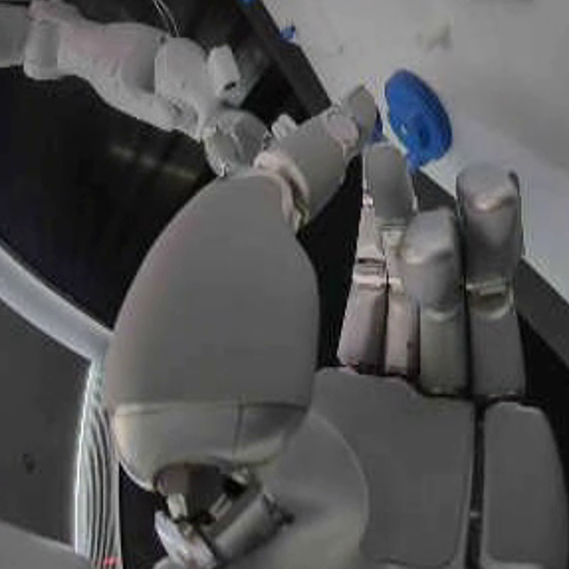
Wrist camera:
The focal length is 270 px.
The image puts the surface at (x=488, y=112) at a depth of 92 mm.
The surface at (x=365, y=6) sits deeper in the scene than the surface at (x=524, y=90), by 54 mm.
The surface at (x=373, y=82) sits 183 mm from the camera.
The z-distance from the camera to the surface at (x=558, y=236) is 96 mm.
The surface at (x=455, y=52) is at a depth of 87 mm.
The estimated depth of the surface at (x=552, y=151) from the camera is 70 mm.
In the real scene, the surface at (x=552, y=151) and the surface at (x=488, y=112) are separated by 36 mm, point to point.
The straight-line distance between the surface at (x=558, y=236) and the surface at (x=365, y=6) is 157 mm.
